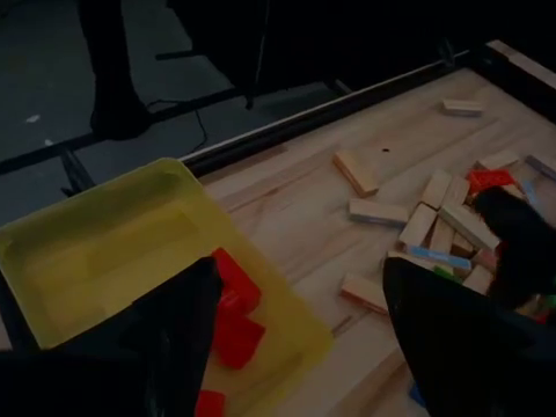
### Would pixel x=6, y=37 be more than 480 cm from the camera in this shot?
No.

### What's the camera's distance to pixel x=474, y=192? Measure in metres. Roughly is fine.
About 0.53 m.

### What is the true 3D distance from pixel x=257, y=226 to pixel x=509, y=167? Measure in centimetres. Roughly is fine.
About 42 cm.

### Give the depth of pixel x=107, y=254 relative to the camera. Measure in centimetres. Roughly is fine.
About 39 cm.

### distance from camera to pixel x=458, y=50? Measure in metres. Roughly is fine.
About 0.78 m.

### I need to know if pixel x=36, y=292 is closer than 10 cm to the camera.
No.

